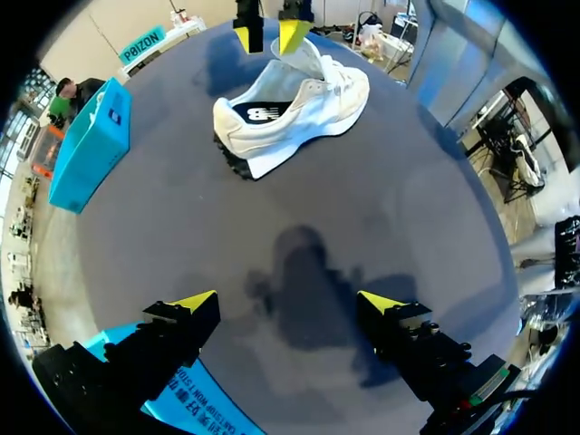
**Which one is more in the foreground, pixel x=140, y=158 or the shoe at x=299, y=101?**
The shoe at x=299, y=101 is nearer.

**What's the depth to pixel x=361, y=173 in cm? Round it.**
27 centimeters from the camera.

**In the actual world, pixel x=142, y=205 is how far from the shoe at x=299, y=101 in cm? Round it.**
Roughly 33 centimeters.

**Estimate the camera's range to pixel x=198, y=346. (Unit: cm) Round it.**
Close to 7 centimeters.

